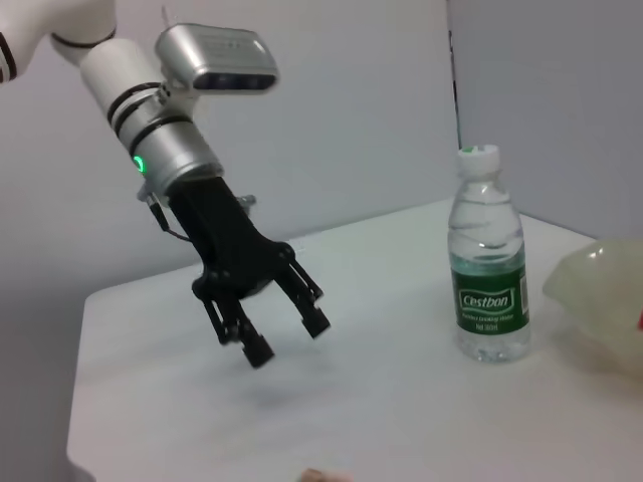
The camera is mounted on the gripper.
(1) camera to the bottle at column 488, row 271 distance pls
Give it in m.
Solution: Its depth is about 0.481 m.
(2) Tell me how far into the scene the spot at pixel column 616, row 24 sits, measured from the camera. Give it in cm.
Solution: The camera is 61.4 cm from the spot at pixel column 616, row 24.
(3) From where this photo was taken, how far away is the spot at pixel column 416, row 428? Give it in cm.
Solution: The camera is 44.9 cm from the spot at pixel column 416, row 428.
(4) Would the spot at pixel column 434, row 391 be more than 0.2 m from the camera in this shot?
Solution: yes
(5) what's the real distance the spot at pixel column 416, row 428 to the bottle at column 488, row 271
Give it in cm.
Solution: They're about 13.3 cm apart.
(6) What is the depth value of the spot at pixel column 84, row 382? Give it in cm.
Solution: Estimated at 60.3 cm.
